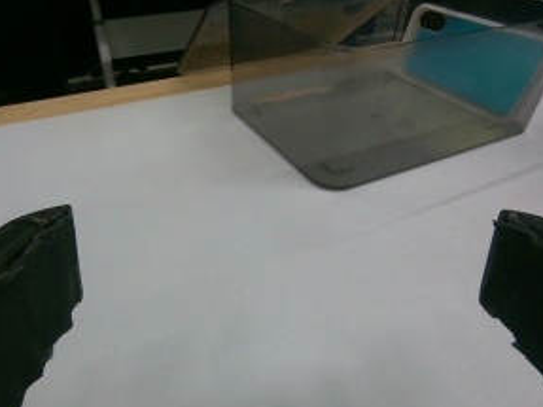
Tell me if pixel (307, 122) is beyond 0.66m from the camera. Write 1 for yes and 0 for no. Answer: 0
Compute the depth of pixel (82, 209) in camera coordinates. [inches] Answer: 10.5in
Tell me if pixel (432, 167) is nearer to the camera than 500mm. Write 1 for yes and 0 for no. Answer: 1
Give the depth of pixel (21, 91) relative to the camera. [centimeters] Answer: 154.4cm
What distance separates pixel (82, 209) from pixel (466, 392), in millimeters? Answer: 239mm
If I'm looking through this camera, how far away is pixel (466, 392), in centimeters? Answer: 18.1cm
